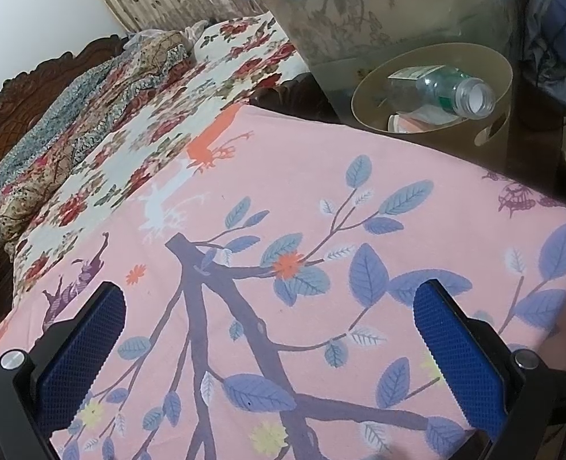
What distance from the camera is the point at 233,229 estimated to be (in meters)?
0.359

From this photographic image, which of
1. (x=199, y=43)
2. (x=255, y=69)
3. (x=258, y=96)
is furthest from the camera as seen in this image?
(x=199, y=43)

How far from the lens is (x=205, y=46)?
1450 millimetres

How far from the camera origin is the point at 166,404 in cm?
24.4

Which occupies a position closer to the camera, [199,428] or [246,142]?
[199,428]

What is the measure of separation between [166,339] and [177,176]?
321 millimetres

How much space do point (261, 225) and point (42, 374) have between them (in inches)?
11.18

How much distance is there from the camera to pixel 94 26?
197.9 cm

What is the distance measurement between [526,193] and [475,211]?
0.141 feet

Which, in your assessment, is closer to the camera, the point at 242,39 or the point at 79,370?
the point at 79,370

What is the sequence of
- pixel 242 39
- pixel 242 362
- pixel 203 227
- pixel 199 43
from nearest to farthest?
pixel 242 362
pixel 203 227
pixel 242 39
pixel 199 43

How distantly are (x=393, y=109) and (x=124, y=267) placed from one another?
0.425 metres

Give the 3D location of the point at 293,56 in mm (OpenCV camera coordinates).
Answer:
(32, -462, 865)

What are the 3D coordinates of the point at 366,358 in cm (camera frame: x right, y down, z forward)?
(5.1, 8.0, 20.5)

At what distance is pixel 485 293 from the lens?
19.1cm

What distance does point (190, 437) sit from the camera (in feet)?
0.708

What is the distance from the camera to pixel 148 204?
0.528m

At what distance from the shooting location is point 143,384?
0.877 feet

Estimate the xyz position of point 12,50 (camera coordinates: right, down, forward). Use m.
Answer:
(-1.841, -1.160, 1.638)

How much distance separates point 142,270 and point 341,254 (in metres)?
0.243

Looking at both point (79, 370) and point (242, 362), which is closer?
point (79, 370)

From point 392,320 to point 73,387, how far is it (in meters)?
0.187

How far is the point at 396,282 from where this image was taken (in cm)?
23.0
